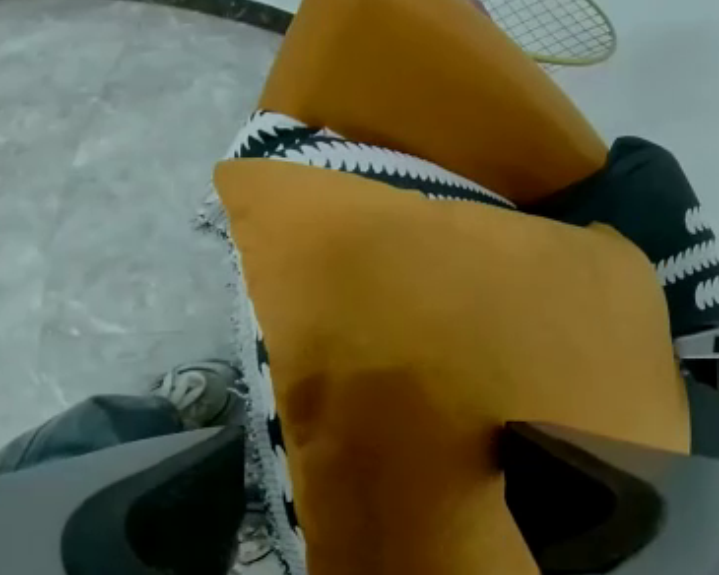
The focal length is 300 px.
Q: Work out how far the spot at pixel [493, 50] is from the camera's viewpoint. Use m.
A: ~0.233 metres
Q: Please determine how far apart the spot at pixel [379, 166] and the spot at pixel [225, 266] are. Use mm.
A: ~388 millimetres
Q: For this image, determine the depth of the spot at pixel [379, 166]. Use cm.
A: ~30.9 centimetres
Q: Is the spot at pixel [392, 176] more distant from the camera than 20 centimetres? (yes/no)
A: yes
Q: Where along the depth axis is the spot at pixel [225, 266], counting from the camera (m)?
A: ~0.557 metres
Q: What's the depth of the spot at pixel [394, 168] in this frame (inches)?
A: ~12.6 inches
